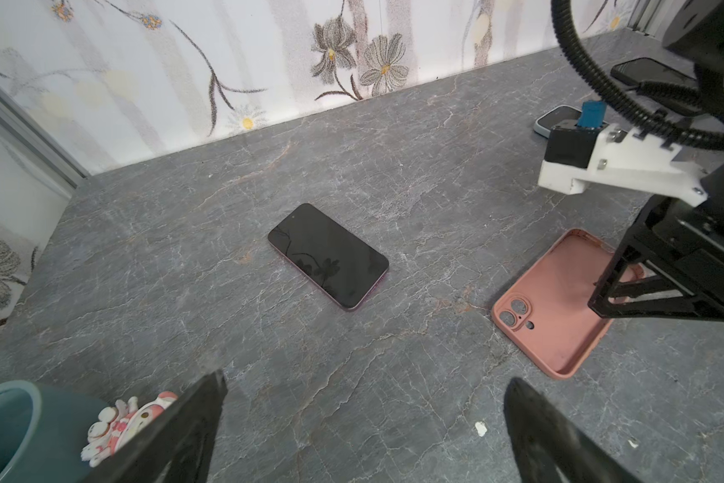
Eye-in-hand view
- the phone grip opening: 6.9 centimetres
